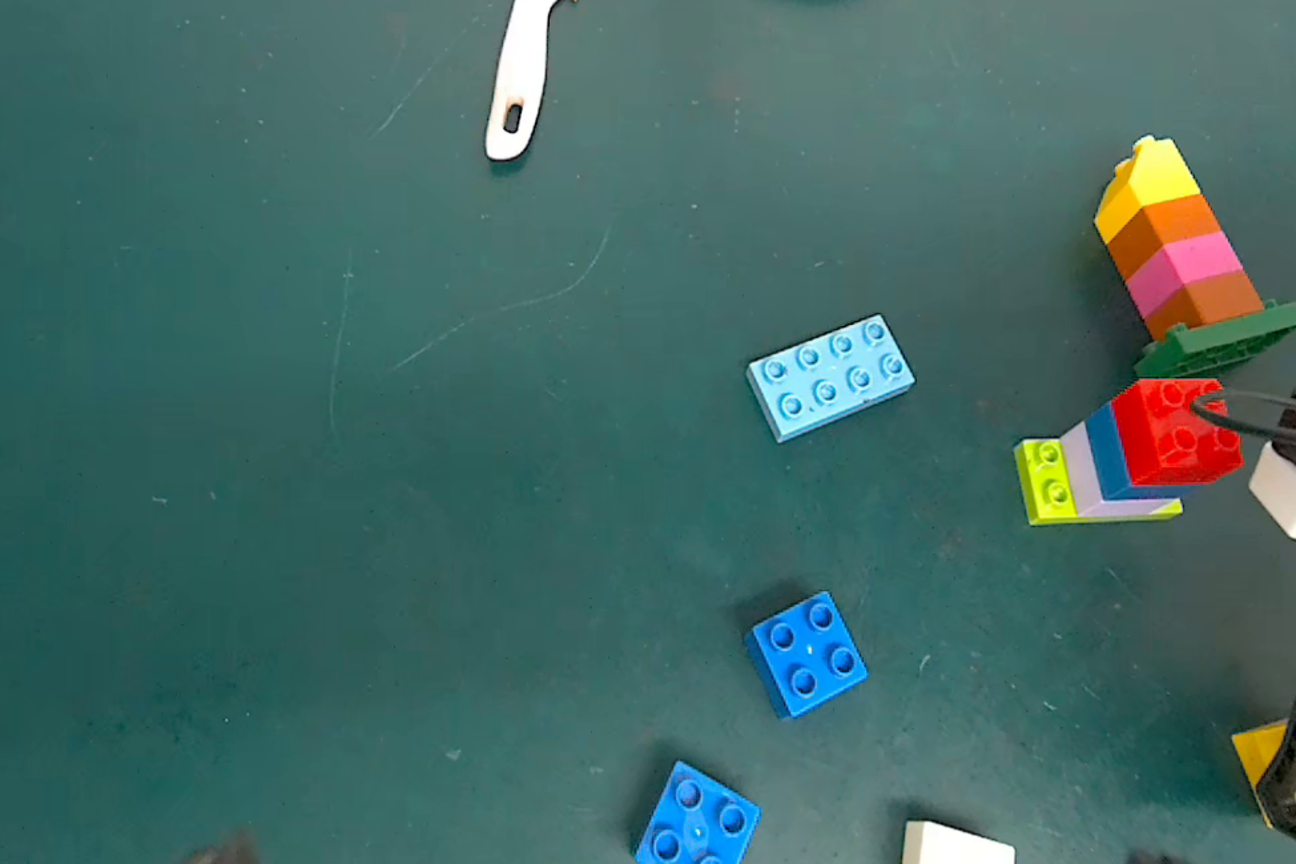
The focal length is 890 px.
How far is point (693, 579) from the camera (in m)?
0.339
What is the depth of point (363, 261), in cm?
37.3
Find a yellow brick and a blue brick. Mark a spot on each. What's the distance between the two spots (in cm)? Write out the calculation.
Yellow brick: pixel (1152, 180), depth ≈ 39.4 cm
Blue brick: pixel (700, 830), depth ≈ 29.3 cm
Gap across the image ≈ 30.0 cm
Depth gap = 39.4 - 29.3 = 10.1 cm
Straight-line distance = sqrt(gap across the image^2 + depth gap^2) = sqrt(30.0^2 + 10.1^2) = 31.7 cm
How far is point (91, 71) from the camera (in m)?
0.392
